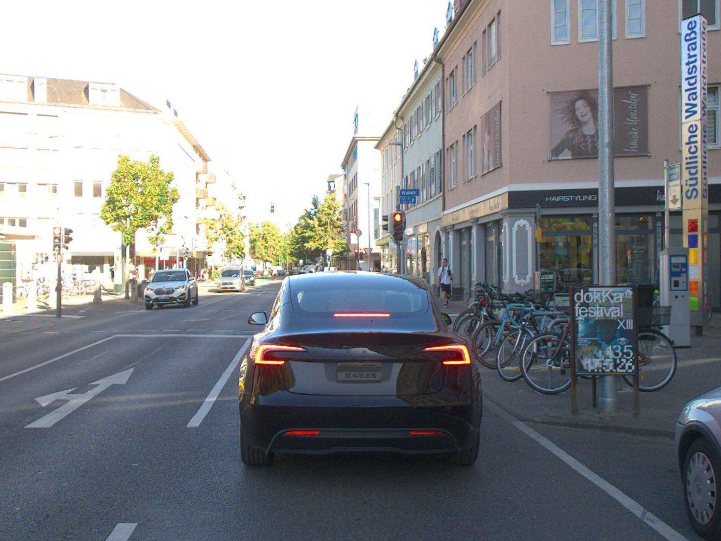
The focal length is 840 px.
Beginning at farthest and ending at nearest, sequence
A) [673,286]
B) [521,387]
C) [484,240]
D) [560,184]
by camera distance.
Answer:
[484,240], [560,184], [673,286], [521,387]

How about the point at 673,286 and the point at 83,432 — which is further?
the point at 673,286

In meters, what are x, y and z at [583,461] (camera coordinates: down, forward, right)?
(1.44, 6.65, 1.76)

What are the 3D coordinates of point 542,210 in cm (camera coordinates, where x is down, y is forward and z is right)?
(-185, 2731, 587)

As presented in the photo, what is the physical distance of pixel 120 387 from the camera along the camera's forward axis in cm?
1074

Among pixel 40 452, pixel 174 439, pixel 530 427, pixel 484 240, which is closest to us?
pixel 40 452

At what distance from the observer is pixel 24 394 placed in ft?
33.5

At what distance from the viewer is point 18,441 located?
7.38m

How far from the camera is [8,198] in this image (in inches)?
3059

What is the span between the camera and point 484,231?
107ft

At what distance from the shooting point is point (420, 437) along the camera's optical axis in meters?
5.70

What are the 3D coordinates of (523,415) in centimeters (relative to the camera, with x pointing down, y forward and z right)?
(143, 871, 168)

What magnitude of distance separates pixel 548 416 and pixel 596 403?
3.07 feet

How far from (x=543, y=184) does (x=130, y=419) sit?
2093cm

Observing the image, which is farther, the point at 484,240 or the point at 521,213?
the point at 484,240

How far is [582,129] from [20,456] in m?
23.2

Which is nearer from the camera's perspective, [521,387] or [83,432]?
[83,432]

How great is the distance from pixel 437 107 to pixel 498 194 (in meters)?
14.4

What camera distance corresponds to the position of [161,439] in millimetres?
7378

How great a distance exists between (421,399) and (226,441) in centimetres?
242

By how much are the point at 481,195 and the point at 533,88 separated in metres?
5.62

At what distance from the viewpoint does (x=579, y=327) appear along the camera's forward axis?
339 inches

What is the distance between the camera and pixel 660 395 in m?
9.73
